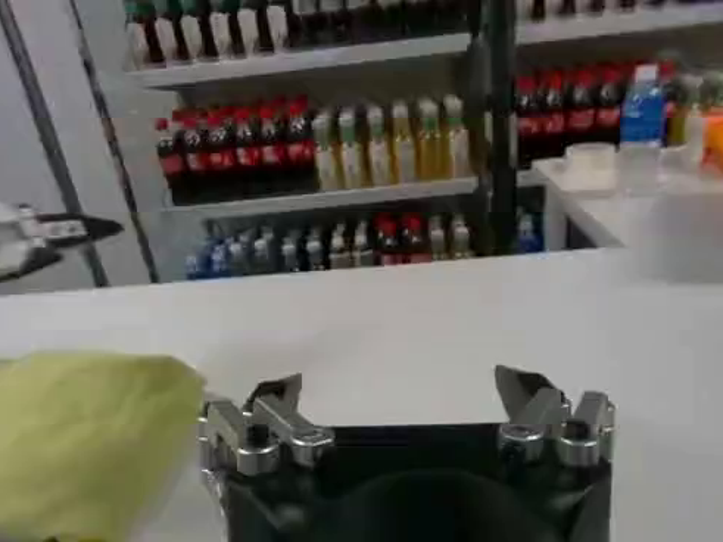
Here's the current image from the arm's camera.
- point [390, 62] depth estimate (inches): 60.6
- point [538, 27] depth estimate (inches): 46.6
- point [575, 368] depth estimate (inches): 15.8
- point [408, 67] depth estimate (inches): 60.8
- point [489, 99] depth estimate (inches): 44.9
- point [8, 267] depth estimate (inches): 11.4
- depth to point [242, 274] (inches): 57.1
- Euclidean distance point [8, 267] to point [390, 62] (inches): 56.7
